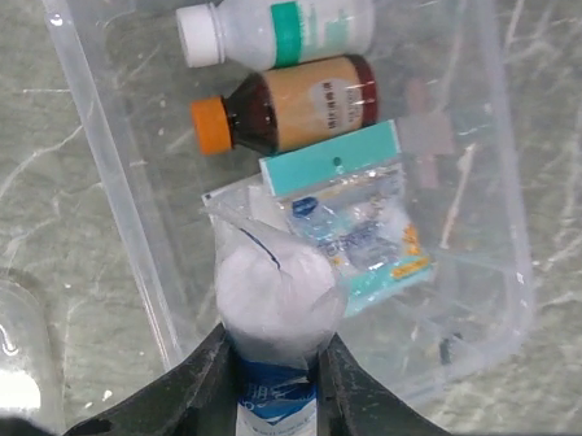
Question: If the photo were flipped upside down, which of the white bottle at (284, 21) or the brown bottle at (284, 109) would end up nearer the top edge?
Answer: the brown bottle

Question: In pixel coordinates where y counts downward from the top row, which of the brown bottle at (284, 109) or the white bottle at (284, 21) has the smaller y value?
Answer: the white bottle

